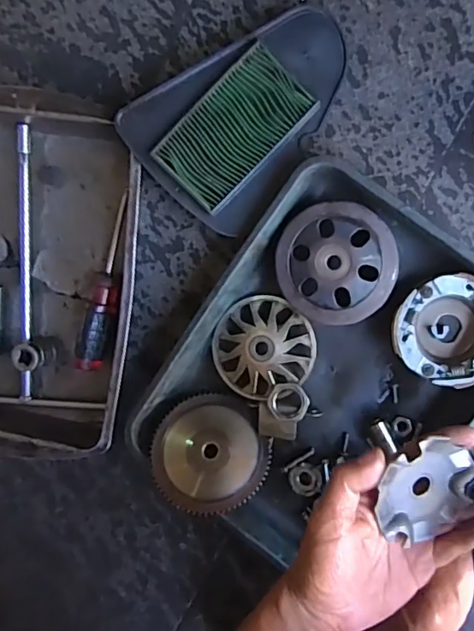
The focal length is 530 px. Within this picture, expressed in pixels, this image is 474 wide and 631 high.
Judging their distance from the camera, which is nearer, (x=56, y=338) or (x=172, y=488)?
(x=172, y=488)

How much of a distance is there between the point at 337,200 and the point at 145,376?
0.913 ft

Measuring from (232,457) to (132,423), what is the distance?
104mm

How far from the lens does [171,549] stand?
0.605 metres

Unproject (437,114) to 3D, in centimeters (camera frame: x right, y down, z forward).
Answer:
(19.6, -19.4, 48.3)

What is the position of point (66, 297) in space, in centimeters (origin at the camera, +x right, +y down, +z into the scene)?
(-17.5, -1.9, 61.3)

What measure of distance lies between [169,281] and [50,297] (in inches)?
5.38

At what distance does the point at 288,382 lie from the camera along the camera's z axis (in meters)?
0.528

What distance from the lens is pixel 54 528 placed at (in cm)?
64.6

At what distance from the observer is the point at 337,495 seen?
0.326 meters

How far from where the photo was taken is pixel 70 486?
63.6 centimetres

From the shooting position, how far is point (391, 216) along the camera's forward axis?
496mm

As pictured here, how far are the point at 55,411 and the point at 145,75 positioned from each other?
371 millimetres

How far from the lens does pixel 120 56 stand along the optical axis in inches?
22.77

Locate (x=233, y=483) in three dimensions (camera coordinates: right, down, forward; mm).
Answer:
(2, 169, 535)

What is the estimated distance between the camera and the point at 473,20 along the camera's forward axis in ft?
1.526

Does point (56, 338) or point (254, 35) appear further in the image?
point (56, 338)

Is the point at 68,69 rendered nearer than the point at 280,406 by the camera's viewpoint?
No

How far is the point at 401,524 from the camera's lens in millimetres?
348

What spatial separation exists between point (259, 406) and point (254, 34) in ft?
1.185

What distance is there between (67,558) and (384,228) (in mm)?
516
